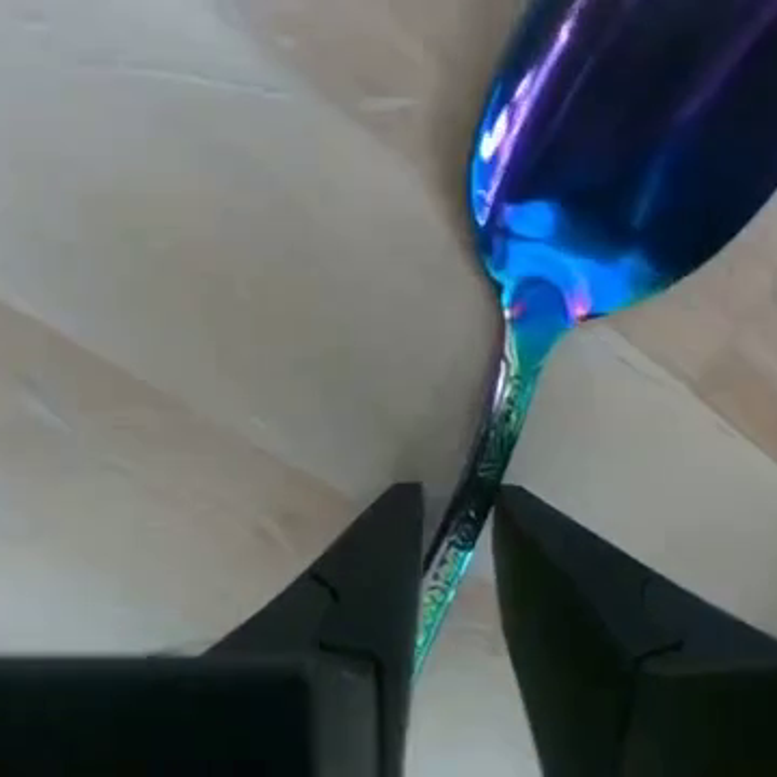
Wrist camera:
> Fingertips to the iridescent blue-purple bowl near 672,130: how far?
2.4 in
